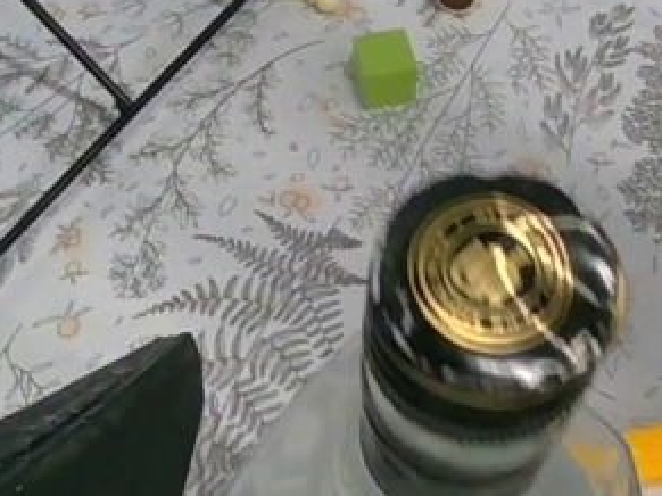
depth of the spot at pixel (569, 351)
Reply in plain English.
102 mm or so.
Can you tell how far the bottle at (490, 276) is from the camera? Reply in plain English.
The bottle at (490, 276) sits about 104 mm away.
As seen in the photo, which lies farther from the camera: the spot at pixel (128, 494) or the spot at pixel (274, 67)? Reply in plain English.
The spot at pixel (274, 67).
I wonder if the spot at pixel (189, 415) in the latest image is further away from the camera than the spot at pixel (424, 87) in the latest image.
no
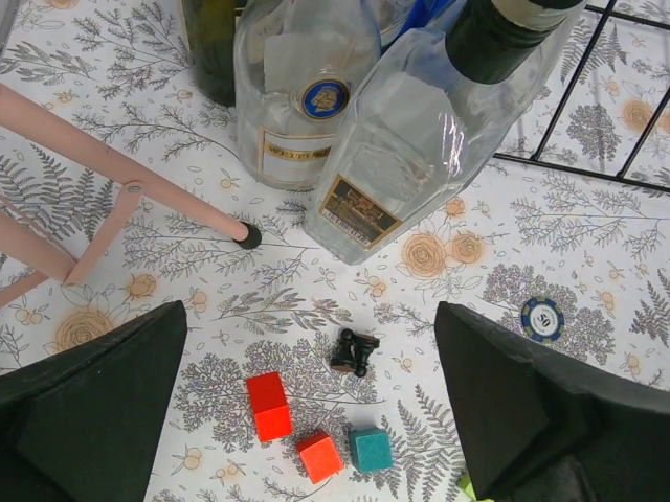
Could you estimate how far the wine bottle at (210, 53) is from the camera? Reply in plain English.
316 mm.
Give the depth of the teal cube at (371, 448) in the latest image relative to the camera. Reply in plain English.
The depth is 325 mm.
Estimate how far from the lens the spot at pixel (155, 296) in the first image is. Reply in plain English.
Roughly 421 mm.
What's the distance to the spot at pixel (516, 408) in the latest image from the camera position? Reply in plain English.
Somewhere near 94 mm.
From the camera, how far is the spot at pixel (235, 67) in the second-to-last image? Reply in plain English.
Looks like 481 mm.
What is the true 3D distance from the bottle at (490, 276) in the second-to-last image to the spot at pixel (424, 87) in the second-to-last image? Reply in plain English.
roughly 379 mm
